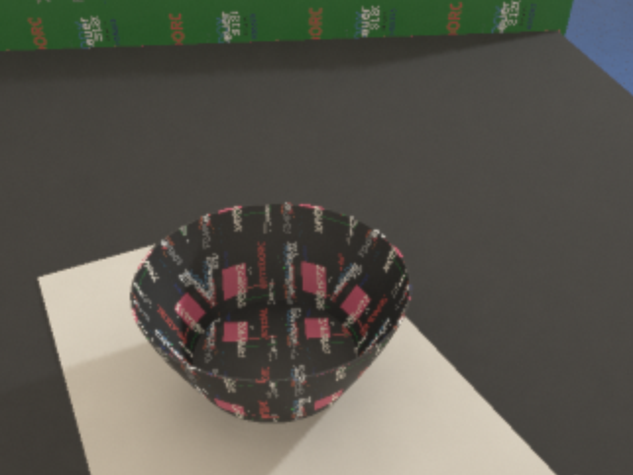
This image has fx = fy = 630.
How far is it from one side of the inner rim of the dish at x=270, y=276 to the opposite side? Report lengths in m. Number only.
0.147
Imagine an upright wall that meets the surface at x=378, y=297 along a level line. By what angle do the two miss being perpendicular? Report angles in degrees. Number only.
66
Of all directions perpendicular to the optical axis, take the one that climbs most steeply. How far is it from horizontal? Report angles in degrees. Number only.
55
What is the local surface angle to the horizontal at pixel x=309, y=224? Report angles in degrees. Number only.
70
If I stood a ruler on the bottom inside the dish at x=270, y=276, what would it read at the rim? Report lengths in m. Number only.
0.059
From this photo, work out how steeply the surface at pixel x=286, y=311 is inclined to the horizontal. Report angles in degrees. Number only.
1
